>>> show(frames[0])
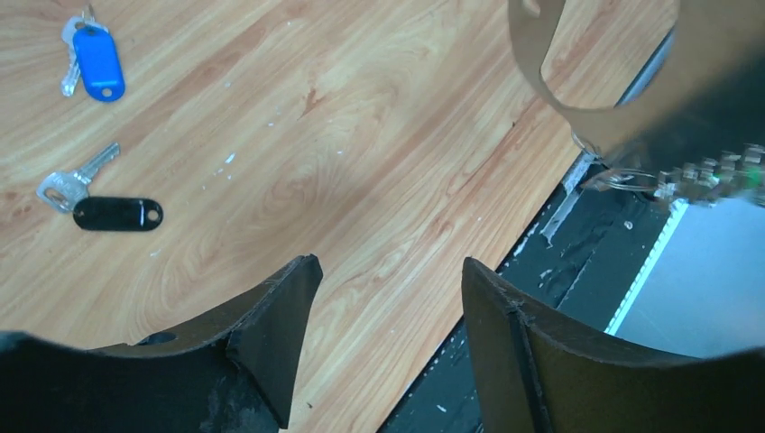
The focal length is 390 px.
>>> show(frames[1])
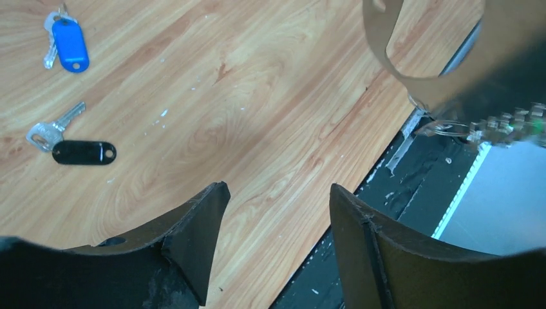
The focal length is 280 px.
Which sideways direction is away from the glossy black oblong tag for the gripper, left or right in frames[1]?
right

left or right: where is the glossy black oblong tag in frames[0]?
left

